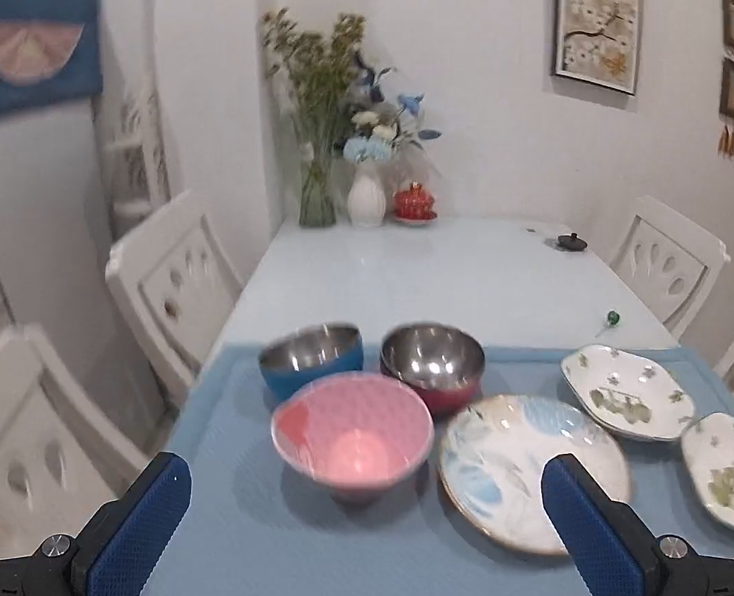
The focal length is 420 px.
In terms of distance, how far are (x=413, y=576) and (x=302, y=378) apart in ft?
0.746

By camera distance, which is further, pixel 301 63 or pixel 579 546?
pixel 301 63

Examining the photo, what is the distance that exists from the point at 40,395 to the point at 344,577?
372 mm

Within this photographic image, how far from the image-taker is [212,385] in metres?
0.490

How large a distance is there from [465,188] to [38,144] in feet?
3.598

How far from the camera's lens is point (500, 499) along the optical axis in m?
0.349

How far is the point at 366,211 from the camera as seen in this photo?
99.2 cm

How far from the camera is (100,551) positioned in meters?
0.058

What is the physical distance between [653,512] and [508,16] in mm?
1060

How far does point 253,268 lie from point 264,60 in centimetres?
48.9

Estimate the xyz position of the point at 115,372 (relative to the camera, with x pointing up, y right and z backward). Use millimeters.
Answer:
(-213, -775, -1113)

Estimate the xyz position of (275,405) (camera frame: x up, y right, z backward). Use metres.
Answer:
(-0.123, -0.106, -0.464)

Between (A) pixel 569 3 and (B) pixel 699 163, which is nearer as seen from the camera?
(A) pixel 569 3

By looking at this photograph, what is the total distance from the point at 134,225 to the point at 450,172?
859mm

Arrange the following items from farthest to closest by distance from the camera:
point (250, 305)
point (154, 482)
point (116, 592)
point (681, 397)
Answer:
1. point (250, 305)
2. point (681, 397)
3. point (154, 482)
4. point (116, 592)

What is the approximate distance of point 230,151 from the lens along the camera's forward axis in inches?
33.62

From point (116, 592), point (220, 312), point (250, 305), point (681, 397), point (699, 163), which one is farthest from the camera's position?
point (699, 163)

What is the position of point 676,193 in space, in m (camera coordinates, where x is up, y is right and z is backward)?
(0.347, 0.955, -1.021)

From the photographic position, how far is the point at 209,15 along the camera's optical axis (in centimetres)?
70.3

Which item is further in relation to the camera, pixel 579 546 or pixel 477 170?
pixel 477 170

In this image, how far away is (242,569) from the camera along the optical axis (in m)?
0.285

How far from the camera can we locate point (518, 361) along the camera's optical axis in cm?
53.3

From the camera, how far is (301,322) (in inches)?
25.19
